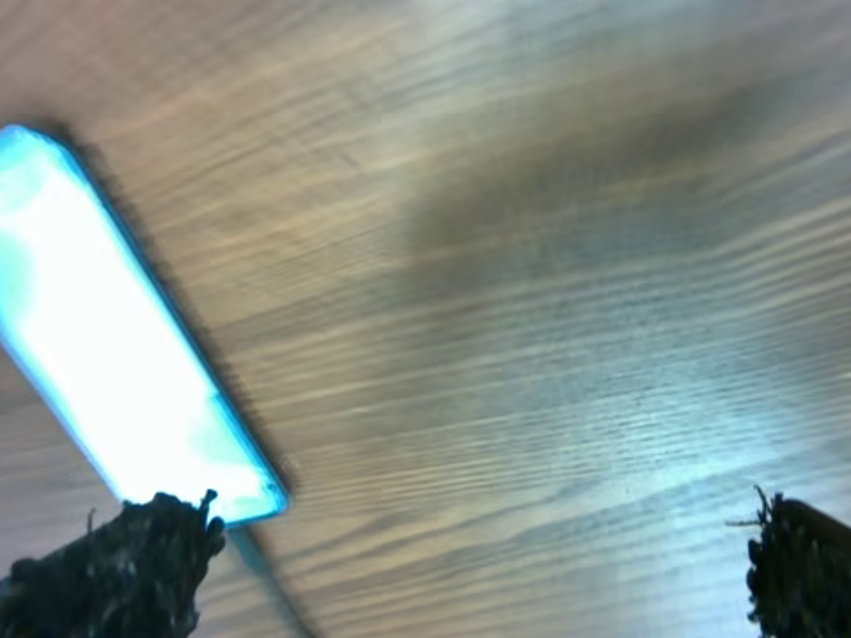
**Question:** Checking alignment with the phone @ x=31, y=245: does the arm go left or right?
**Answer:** left

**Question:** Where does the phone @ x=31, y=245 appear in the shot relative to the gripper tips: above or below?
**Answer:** above

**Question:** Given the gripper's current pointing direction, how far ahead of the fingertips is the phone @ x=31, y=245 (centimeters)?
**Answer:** 11.7 centimeters

